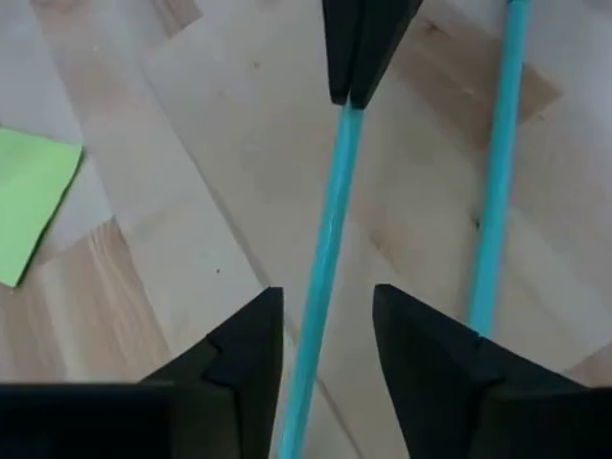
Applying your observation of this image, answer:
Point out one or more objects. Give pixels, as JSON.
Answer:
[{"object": "raised teal pen", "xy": [321, 242]}]

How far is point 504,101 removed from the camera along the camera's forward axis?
15.7 cm

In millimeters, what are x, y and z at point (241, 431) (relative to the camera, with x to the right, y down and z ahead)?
(-9, 30, 60)

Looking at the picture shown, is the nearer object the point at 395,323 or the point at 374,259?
the point at 395,323

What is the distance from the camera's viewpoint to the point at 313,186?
0.167m

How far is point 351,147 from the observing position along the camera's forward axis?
0.111 m

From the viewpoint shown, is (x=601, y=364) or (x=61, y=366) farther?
(x=61, y=366)

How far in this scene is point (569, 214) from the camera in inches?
5.49

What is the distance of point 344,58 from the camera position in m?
0.100

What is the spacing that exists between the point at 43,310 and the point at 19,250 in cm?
3.6

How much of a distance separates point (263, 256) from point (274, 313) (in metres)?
0.075

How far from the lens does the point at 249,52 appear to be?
20.3cm

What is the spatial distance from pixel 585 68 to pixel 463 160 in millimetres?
57

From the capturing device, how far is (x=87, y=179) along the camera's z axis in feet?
0.655

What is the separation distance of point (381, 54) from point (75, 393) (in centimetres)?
9.4

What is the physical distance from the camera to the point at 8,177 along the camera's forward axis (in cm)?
20.8

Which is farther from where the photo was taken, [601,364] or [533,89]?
[533,89]

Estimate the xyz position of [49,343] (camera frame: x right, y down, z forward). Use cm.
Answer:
(-11.0, 4.9, 17.1)
